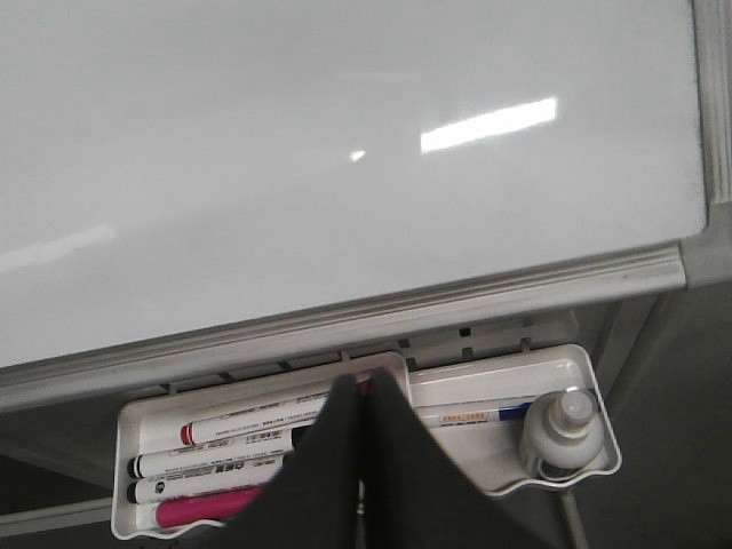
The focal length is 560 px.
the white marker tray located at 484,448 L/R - Right
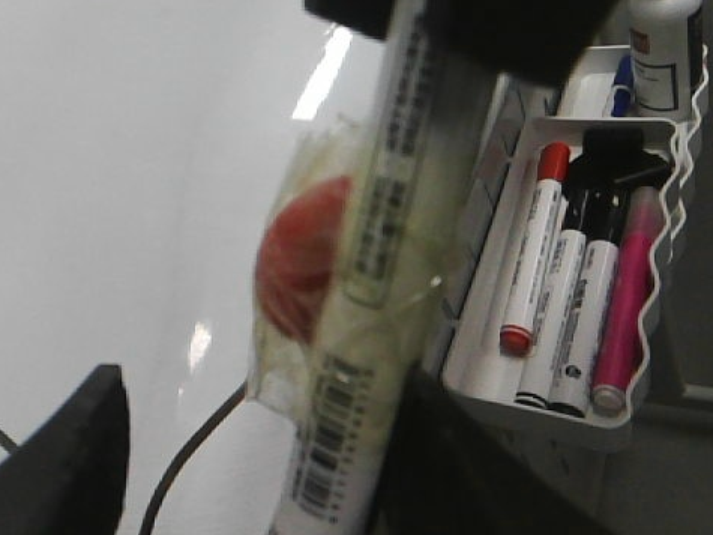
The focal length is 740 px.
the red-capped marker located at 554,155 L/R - Right
